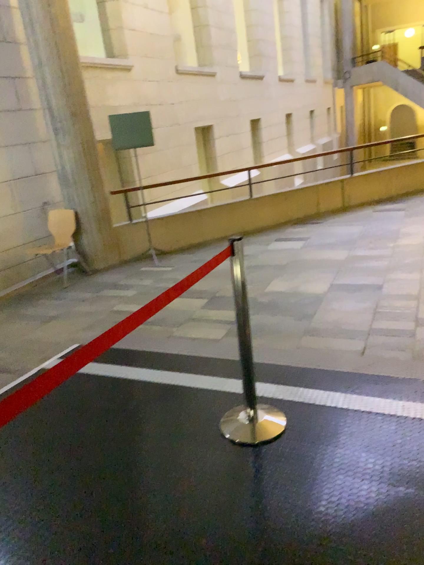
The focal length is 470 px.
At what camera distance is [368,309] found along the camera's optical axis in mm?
3816

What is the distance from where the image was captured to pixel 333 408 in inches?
100

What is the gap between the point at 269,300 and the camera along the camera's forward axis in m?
4.25

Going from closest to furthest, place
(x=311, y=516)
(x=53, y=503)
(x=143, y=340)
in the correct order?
1. (x=311, y=516)
2. (x=53, y=503)
3. (x=143, y=340)

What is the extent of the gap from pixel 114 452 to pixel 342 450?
1.11 meters

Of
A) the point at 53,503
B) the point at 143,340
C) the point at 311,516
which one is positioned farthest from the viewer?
the point at 143,340

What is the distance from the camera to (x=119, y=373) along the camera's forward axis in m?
3.23

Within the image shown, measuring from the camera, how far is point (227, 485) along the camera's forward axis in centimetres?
205

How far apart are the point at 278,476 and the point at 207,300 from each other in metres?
2.55

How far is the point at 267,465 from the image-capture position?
215 centimetres

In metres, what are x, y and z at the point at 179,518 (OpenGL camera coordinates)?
(-0.13, -0.97, -1.88)

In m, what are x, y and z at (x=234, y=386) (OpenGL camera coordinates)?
(0.14, -0.69, -2.94)

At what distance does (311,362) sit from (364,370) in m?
0.35

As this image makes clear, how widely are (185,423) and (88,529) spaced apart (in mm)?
789

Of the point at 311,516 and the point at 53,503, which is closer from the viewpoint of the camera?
the point at 311,516

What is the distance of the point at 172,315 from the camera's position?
423cm

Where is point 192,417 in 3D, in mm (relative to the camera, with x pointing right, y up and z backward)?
(-105, -781, -2605)

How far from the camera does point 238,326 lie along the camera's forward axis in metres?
2.29

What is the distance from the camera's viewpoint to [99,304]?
15.3 feet

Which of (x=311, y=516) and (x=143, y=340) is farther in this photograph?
(x=143, y=340)

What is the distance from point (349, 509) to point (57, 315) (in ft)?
11.2

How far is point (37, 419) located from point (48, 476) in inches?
22.6
